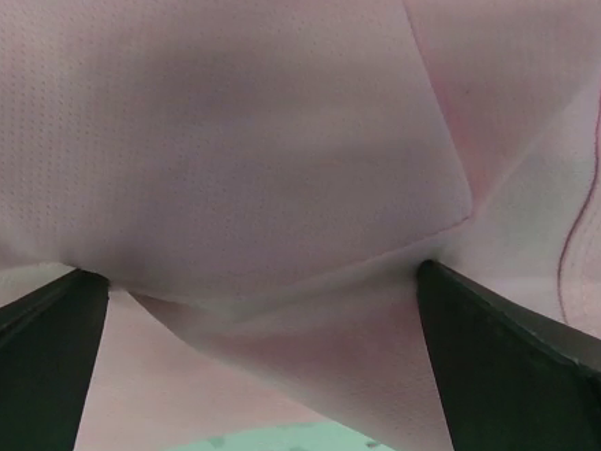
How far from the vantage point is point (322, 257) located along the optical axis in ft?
0.461

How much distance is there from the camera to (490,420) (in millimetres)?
106

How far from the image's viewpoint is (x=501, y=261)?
151 millimetres

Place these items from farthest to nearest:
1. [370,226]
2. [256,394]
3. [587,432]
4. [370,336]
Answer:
[256,394] > [370,336] > [370,226] > [587,432]

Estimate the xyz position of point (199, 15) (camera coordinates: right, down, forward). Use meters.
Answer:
(-0.021, -0.044, 0.110)

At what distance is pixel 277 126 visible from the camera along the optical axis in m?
0.124

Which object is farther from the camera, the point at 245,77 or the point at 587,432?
the point at 245,77

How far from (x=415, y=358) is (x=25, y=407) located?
0.348ft

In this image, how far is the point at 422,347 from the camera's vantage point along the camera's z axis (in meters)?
0.160

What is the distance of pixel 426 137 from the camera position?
0.129 m

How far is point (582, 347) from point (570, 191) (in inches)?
2.48

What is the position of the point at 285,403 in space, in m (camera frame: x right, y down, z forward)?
(-0.005, 0.061, 0.186)

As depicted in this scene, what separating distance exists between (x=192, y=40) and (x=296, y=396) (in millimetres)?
109

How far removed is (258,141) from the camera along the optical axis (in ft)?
0.412

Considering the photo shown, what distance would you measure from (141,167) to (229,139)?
0.073 ft

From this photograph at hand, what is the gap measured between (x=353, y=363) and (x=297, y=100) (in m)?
0.081

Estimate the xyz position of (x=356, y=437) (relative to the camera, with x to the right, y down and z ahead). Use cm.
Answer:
(2.0, 7.7, 20.0)

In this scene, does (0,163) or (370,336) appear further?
(370,336)

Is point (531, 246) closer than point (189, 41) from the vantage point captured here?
No

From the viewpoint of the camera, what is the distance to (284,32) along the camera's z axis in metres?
0.113

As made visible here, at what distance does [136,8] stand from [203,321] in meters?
0.085

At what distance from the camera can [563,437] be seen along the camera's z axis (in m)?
0.081

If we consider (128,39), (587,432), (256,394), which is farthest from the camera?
(256,394)
